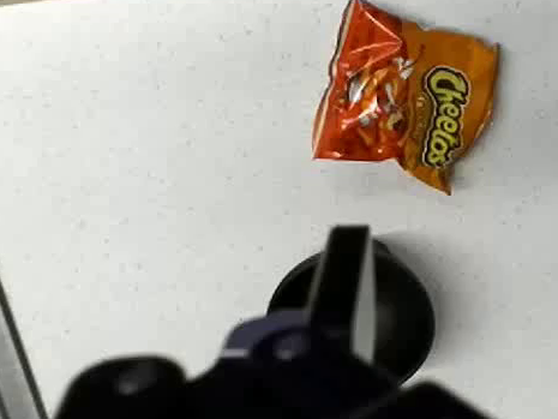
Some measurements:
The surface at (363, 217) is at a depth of 66.7 cm.
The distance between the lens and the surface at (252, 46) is 62.4 cm.
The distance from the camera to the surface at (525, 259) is 66.9 cm.
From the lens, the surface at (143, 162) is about 66.4 cm away.
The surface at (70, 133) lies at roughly 66.1 cm from the camera.
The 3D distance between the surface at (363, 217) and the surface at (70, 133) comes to 21.7 cm.
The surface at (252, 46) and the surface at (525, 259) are 26.3 cm apart.
